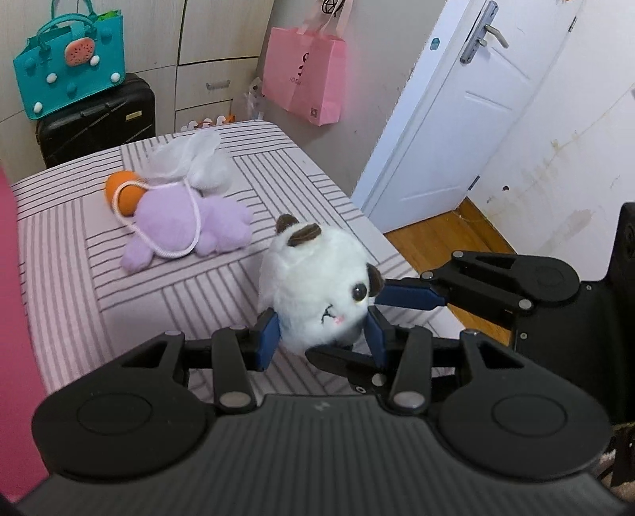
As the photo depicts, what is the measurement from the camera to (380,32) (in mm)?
616

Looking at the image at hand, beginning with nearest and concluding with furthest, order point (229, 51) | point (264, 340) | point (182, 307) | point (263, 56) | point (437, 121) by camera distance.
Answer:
point (264, 340)
point (182, 307)
point (437, 121)
point (229, 51)
point (263, 56)

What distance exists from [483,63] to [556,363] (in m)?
0.945

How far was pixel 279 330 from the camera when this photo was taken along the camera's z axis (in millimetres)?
146

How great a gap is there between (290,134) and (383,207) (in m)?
0.438

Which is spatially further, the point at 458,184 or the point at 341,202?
the point at 458,184

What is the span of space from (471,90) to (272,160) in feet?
2.596

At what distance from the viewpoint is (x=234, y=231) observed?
0.235m

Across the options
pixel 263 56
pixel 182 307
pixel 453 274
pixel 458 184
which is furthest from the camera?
pixel 458 184

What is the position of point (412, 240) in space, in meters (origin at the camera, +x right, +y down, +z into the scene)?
(0.432, -0.022, 1.352)

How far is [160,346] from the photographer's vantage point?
0.086 meters

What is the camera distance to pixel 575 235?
1.096 metres

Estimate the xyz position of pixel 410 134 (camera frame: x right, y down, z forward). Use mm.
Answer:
(266, -329, 809)

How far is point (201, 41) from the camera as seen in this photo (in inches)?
30.67

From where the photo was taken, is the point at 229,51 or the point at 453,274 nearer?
the point at 453,274

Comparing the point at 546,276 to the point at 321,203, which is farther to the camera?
the point at 321,203

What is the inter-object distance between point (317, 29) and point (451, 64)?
1.326ft

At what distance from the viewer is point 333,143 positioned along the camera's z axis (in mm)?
892

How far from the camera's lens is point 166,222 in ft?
0.684

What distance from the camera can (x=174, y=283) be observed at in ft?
0.710

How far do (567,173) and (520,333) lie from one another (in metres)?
1.506

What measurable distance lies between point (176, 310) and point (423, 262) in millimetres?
1229

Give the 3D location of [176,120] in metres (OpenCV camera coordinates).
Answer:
(-0.551, -0.478, 0.971)
